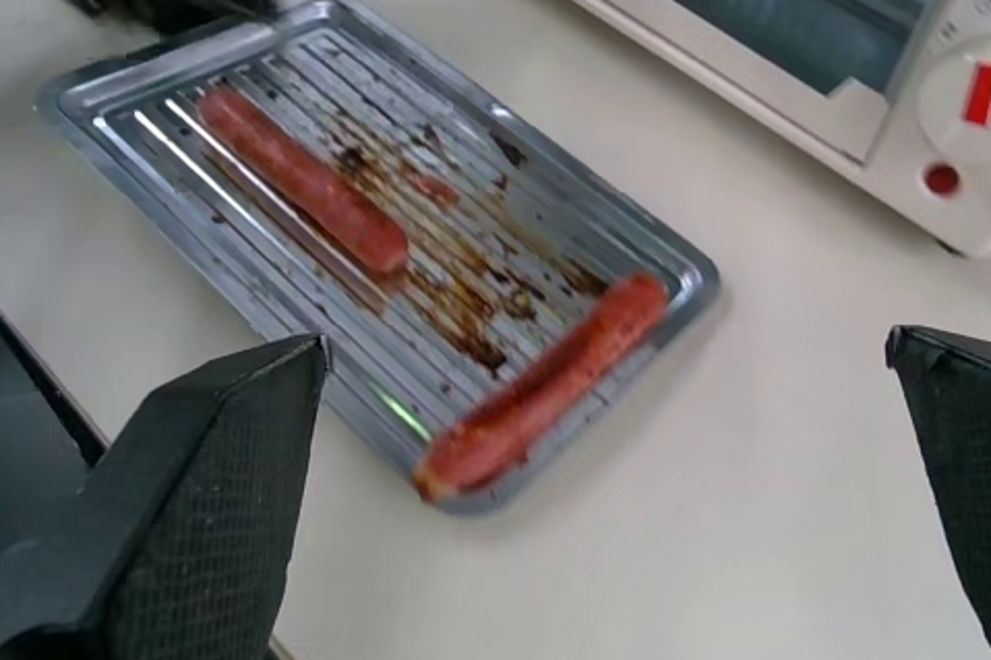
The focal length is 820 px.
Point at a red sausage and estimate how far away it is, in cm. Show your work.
Location: (265, 147)
Endpoints: (288, 199), (320, 161)
Size in the image = √((320 - 288)² + (199 - 161)²) = 50 px
Physical size ≈ 1.9 cm
Depth = focal length · physical size / size in the image = 820 · 1.9 / 50 = 31.2 cm
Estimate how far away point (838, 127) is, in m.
0.327
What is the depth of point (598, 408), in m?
0.276
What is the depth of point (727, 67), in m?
0.346
